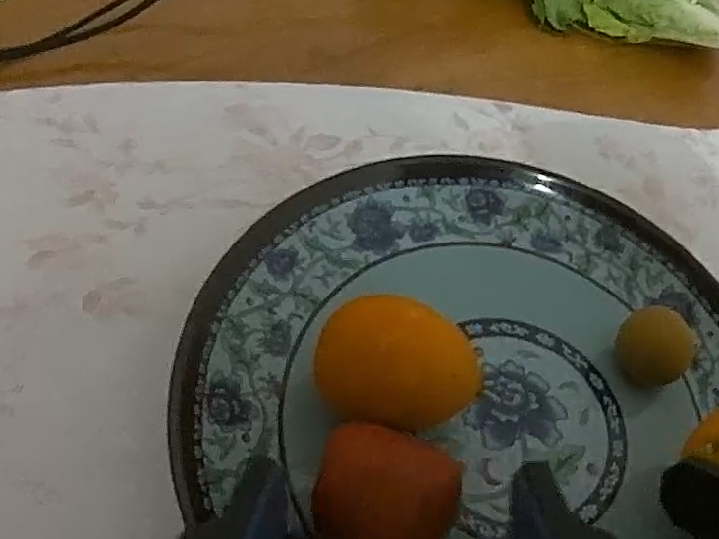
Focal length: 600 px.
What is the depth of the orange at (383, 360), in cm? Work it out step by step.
Physical size ≈ 3.9 cm
Edges: (315, 348), (482, 378)
Size in pixels = sqrt((482 - 315)^2 + (378 - 348)^2) = 170 px
Distance = focal length * physical size / size in pixels = 600 * 3.9 / 170 = 13.8 cm
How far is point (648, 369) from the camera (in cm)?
16.4
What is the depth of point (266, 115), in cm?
22.7
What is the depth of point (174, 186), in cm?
19.4
